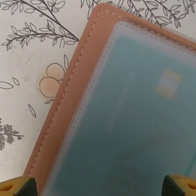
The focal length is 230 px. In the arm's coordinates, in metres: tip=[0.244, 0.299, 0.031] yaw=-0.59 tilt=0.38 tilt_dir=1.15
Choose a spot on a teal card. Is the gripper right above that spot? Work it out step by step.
Teal card: at (144, 132)
Where the gripper would land: (101, 177)
Offset right in the picture ≈ 0.020 m
Offset up in the picture ≈ 0.021 m
Picture right, in the arm's axes = (cos(yaw), sin(yaw)) = (cos(-0.59), sin(-0.59)) = (0.831, -0.556)
Picture up, in the arm's axes = (-sin(yaw), cos(yaw)) = (0.556, 0.831)
Move = offset right × picture right + offset up × picture up = 0.020 × (0.831, -0.556) + 0.021 × (0.556, 0.831) = (0.028, 0.006) m
Goal = tip + move = (0.244, 0.299) + (0.028, 0.006) = (0.272, 0.305) m
Length of the move = √(0.028² + 0.006²) = 0.029 m
Lined up (within 0.02 m)? 0.029 ≥ 0.02, so no
